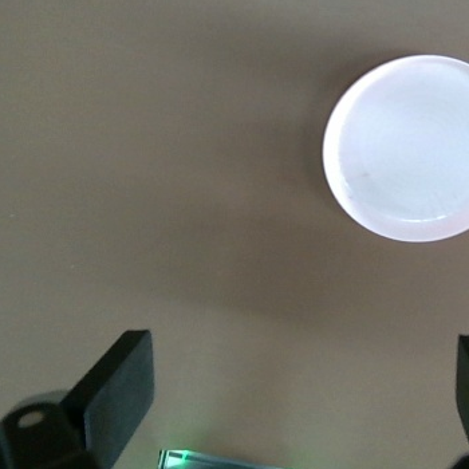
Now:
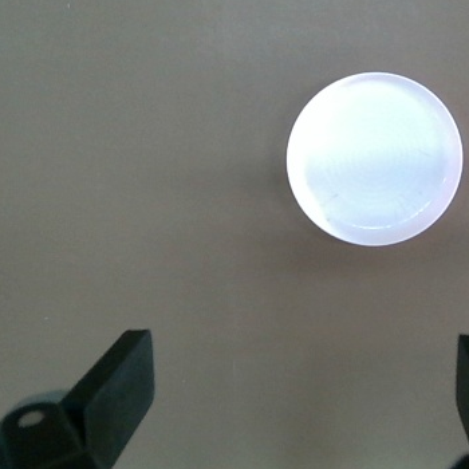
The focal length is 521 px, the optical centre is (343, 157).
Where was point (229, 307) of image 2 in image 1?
[219, 258]
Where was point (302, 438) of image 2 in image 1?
[259, 395]
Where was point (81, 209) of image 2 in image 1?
[76, 116]
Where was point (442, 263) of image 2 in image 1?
[453, 269]
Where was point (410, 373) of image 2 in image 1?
[386, 362]
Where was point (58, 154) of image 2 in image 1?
[61, 47]
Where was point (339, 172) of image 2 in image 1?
[378, 152]
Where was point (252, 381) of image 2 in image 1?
[224, 333]
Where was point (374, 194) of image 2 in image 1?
[407, 185]
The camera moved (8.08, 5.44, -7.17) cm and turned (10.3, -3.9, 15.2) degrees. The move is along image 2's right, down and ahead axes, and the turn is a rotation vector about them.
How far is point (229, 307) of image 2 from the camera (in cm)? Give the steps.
Same point in image 1: (219, 258)
Lens distortion: small
Corrected for the turn = (219, 258) rotated by (-10.3, 3.9, -15.2) degrees = (294, 383)
Disparity in y = 383 - 307 = 76 px
Pixels from centre = 383 - 157 = 226 px
Depth = (focal length * move down - pixels from centre * move ahead) / disparity = (521 * 5.44 - 226 * (-7.17)) / 76 = (2834.24 - (-1620.42)) / 76 = 4454.66 / 76 = 58.6 cm
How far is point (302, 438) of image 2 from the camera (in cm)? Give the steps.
Same point in image 1: (259, 395)
Lens distortion: small
Corrected for the turn = (259, 395) rotated by (-10.3, 3.9, -15.2) degrees = (373, 528)
Disparity in y = 528 - 438 = 90 px
Pixels from centre = 528 - 157 = 371 px
Depth = (focal length * move down - pixels from centre * move ahead) / disparity = (521 * 5.44 - 371 * (-7.17)) / 90 = (2834.24 - (-2660.07)) / 90 = 5494.31 / 90 = 61.0 cm
